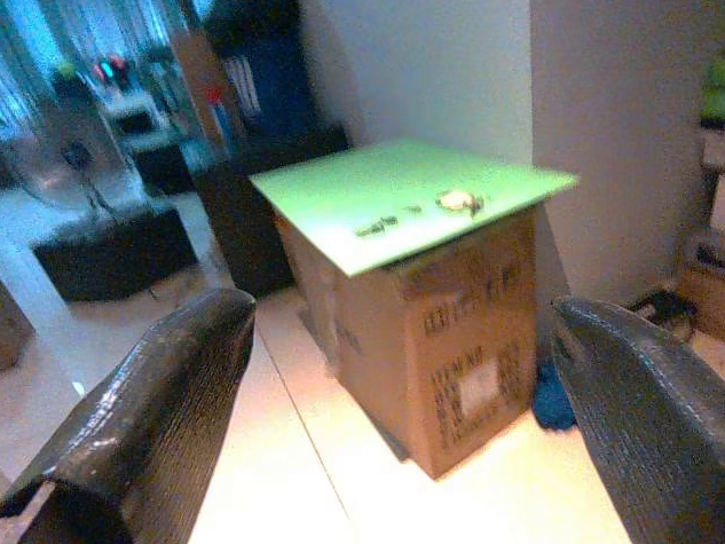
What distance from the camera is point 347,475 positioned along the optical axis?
992 mm

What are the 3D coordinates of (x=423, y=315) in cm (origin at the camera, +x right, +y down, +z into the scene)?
(9.8, 7.1, 74.8)

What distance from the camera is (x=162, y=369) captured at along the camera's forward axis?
0.070m

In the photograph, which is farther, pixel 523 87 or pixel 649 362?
pixel 523 87

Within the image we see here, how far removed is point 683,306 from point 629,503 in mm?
1236

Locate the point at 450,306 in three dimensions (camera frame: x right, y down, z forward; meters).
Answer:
(0.148, 0.058, 0.775)

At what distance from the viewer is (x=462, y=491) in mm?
910

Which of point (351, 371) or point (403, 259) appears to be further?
point (351, 371)

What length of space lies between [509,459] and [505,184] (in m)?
0.557

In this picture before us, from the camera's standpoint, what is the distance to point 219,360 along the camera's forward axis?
8.2 centimetres

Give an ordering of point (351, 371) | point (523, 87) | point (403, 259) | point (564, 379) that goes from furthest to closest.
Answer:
point (351, 371) > point (523, 87) > point (403, 259) > point (564, 379)

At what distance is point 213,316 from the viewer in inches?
3.33

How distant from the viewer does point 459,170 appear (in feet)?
3.088

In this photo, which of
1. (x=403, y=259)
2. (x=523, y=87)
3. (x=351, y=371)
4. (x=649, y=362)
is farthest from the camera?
(x=351, y=371)

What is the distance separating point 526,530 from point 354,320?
492 millimetres

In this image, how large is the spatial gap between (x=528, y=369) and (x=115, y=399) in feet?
3.311

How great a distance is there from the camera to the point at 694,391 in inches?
2.59

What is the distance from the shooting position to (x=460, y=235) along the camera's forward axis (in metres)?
0.737

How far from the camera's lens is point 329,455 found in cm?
104.6

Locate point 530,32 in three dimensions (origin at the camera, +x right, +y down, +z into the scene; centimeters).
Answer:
(28.4, -40.3, 77.7)

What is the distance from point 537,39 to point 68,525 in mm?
905

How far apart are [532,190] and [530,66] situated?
21.8 cm

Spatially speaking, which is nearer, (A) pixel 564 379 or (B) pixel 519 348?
(A) pixel 564 379
